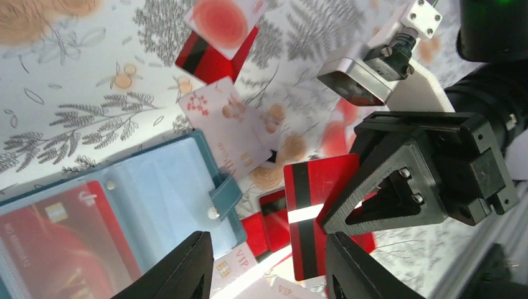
If columns are counted from the image's left edge, is the pale VIP card seen at (215,110)'s column number minus the red credit card seen at (66,249)'s negative or positive?

positive

If a tool must reach the red credit card seen at (66,249) from the side not facing the pale VIP card seen at (215,110), is that right or left, from the camera's view?

left

If the image were displayed upside down on a monitor, which of the red credit card seen at (66,249) or the pale VIP card seen at (215,110) would a viewer see further down the screen?

the pale VIP card

